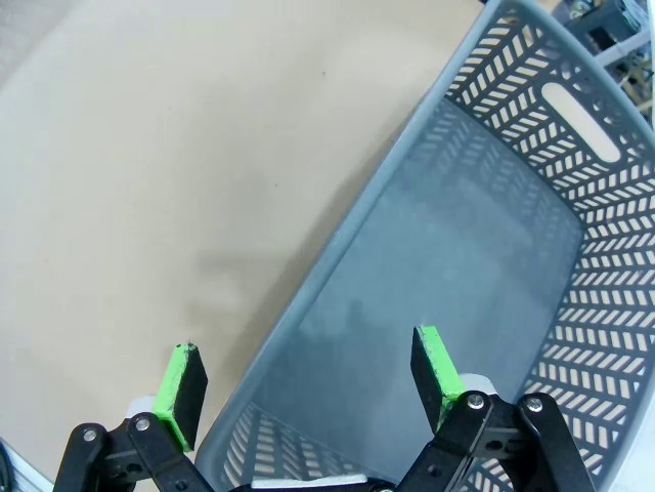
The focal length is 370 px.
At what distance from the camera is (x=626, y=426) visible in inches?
6.20

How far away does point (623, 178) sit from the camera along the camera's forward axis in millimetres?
225

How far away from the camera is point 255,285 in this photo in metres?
0.244

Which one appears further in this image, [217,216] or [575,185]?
[575,185]

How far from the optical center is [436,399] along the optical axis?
10.8cm

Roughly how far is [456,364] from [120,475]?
0.787ft

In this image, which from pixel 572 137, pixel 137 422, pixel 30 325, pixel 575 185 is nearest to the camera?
pixel 137 422

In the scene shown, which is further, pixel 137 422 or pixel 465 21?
pixel 465 21

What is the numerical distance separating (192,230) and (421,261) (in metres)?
0.161

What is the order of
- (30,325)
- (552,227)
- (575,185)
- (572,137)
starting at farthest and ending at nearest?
(552,227), (575,185), (572,137), (30,325)

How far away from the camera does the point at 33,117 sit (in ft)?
0.711

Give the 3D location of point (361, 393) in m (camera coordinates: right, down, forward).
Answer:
(0.023, 0.096, 0.248)

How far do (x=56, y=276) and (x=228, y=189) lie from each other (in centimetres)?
14.2

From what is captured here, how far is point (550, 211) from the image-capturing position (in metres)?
0.293

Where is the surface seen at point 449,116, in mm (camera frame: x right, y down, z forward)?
(99, -113, 280)

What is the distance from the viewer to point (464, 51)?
5.67 inches

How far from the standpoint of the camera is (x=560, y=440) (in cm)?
7.5

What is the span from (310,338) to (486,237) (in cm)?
15.6

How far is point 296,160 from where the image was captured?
256 millimetres

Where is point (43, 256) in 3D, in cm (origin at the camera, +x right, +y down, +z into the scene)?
(-20.6, 0.1, 21.4)

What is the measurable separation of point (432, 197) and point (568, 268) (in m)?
0.154

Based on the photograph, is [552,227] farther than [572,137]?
Yes

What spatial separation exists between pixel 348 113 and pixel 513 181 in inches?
5.89
